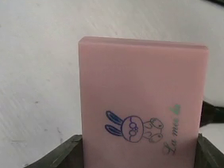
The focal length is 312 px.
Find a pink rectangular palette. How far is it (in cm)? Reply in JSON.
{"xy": [141, 117], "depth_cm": 13.6}
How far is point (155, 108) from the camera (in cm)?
13.4
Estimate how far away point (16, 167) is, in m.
0.26
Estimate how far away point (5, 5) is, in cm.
24.2
